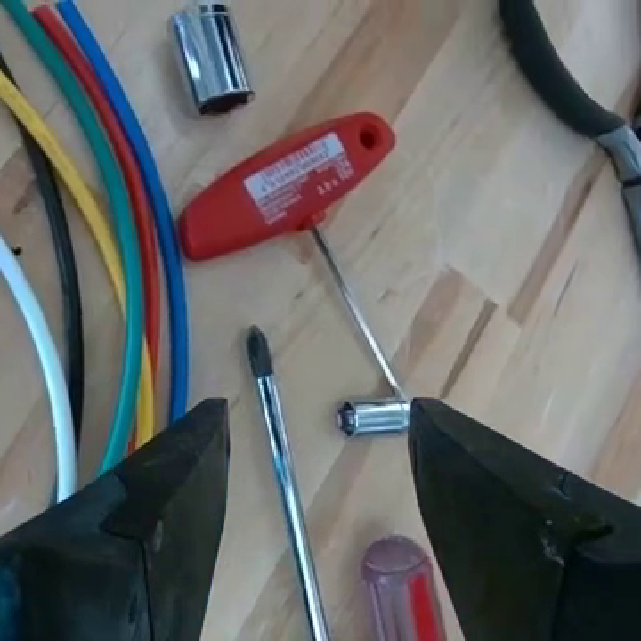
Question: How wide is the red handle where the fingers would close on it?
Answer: 0.027 metres

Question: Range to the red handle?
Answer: 0.166 metres

